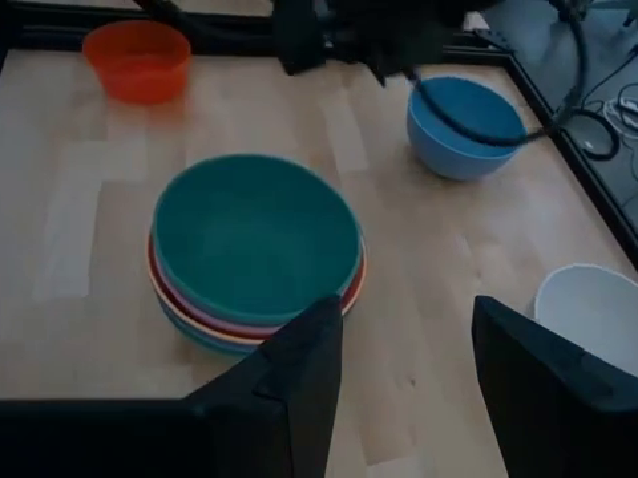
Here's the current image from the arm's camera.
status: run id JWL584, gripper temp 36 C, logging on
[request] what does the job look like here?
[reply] It looks like bowls are being stacked or unstacked on the table.
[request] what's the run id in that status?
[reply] The run id is JWL584.
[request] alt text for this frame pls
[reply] A robot gripper's view of a wooden table with a stack of bowls and a few separate ones around it.
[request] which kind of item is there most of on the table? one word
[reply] Bowls
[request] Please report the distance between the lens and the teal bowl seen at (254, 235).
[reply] About 38.1 cm.
